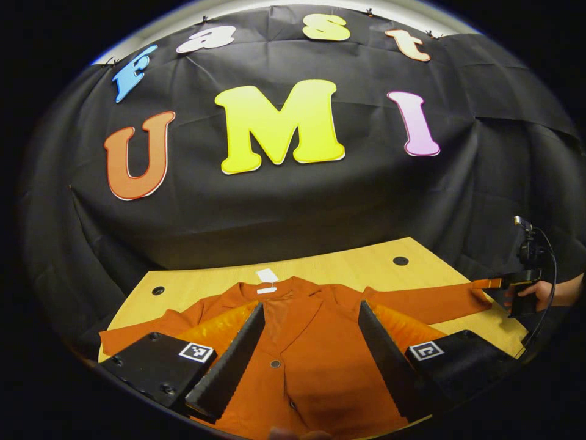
Prompt: What is the depth value of the orange button-front garment @ (310, 348), in centimetres?
Response: 28.1 centimeters

Prompt: Which lies at the greater depth: pixel (315, 134) or the wooden table @ (347, 263)?
Response: The wooden table @ (347, 263)

Prompt: Out of pixel (475, 245) and pixel (298, 87), which is closer in?
Response: Pixel (298, 87)

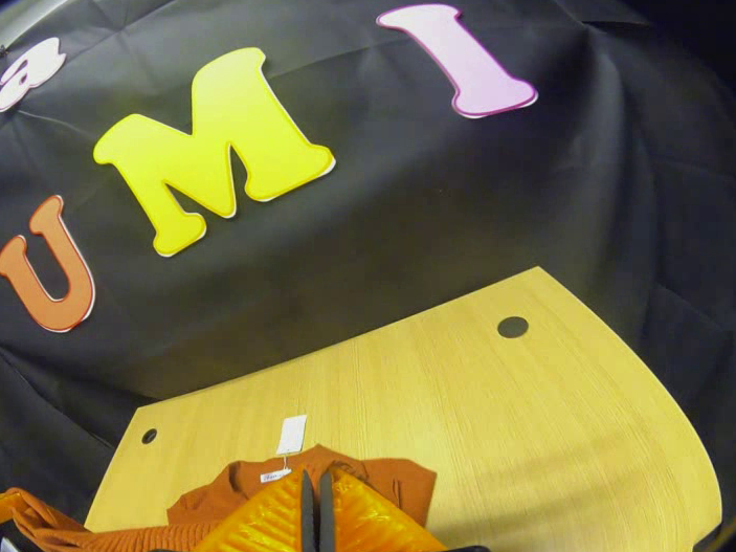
Prompt: What is the depth value of the garment @ (242, 487), in centimetres?
Response: 39.5 centimeters

Prompt: Out of pixel (242, 255) and pixel (284, 88), which is closer in?
Response: Pixel (284, 88)

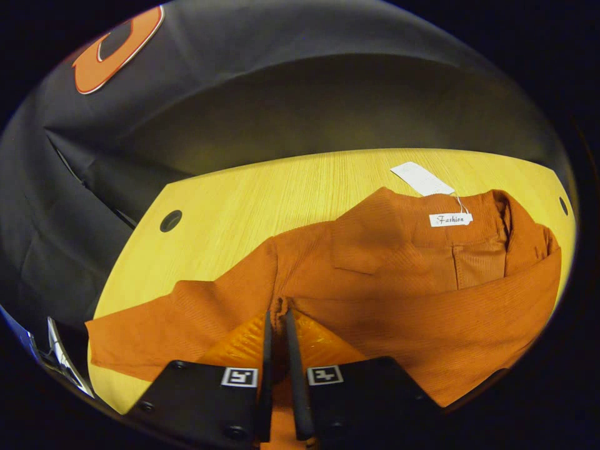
Prompt: What is the depth value of the white paper tag @ (422, 179), in centimetres?
Response: 22.8 centimeters

Prompt: Out of pixel (168, 106) and pixel (264, 362), which is closer in?
Response: Pixel (264, 362)

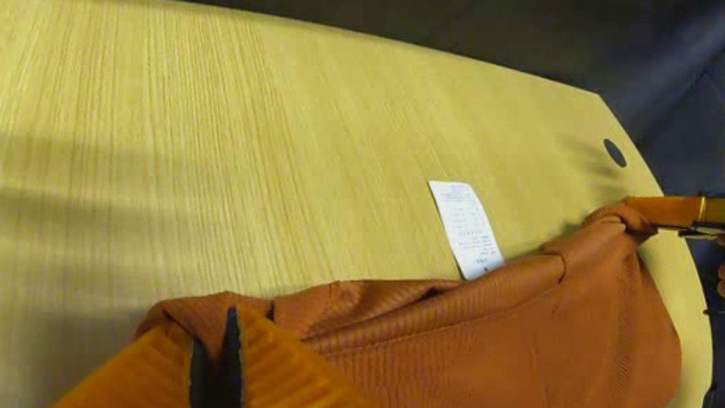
Prompt: What is the depth value of the sweater @ (509, 342), in centimetres?
Response: 26.3 centimeters

Prompt: Out of pixel (568, 215) and the table @ (9, 178), which is closer in?
Response: The table @ (9, 178)

